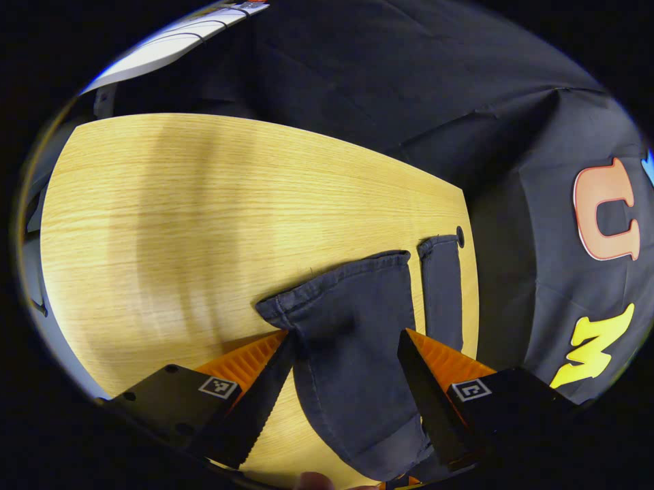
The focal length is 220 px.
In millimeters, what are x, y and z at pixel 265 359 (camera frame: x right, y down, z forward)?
(-35, 68, 98)

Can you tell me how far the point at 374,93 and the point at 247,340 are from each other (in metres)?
0.638

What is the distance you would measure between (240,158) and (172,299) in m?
0.115

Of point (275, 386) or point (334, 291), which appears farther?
point (334, 291)

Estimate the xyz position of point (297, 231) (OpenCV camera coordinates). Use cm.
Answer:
(-2.2, -1.1, 16.2)

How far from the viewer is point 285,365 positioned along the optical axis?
0.115m

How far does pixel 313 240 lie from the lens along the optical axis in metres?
0.171

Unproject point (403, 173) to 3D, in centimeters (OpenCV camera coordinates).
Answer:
(10.6, -11.6, 28.0)

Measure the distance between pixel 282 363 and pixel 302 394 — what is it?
0.063 metres

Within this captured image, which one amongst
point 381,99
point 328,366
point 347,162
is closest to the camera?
point 328,366

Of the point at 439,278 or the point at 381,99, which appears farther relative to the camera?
the point at 381,99

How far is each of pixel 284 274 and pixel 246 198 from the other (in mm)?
66

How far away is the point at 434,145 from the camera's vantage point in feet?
1.803

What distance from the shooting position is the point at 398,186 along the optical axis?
0.264m

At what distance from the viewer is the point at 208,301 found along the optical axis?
11.5 cm

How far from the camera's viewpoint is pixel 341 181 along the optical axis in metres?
0.199

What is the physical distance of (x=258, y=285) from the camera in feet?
0.450

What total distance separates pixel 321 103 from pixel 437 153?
1.276 ft

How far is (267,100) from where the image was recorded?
512mm

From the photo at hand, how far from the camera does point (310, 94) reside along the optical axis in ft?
1.568

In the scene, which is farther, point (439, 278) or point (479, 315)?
point (479, 315)

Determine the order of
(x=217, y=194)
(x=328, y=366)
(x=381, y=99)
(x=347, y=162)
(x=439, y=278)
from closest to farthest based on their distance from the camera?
(x=217, y=194)
(x=328, y=366)
(x=347, y=162)
(x=439, y=278)
(x=381, y=99)

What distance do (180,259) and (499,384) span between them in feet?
0.570
